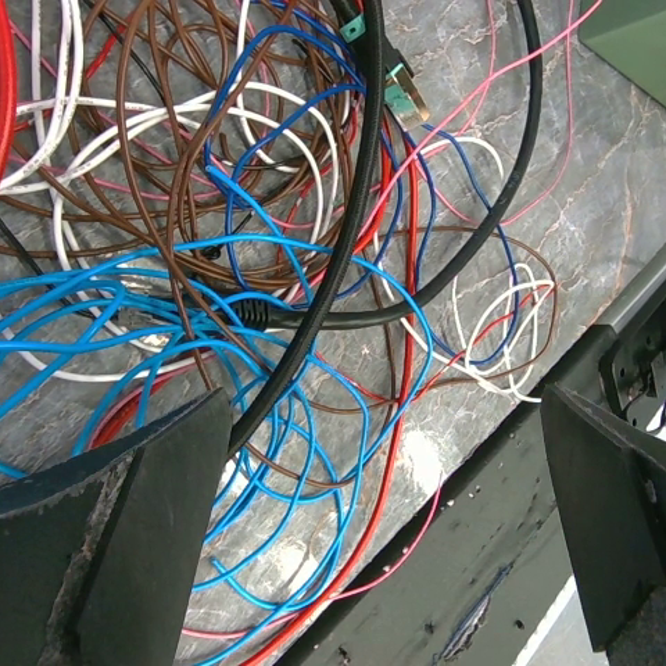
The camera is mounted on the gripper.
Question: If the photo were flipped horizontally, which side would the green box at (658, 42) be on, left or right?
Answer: Left.

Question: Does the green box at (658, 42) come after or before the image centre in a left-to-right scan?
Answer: After.

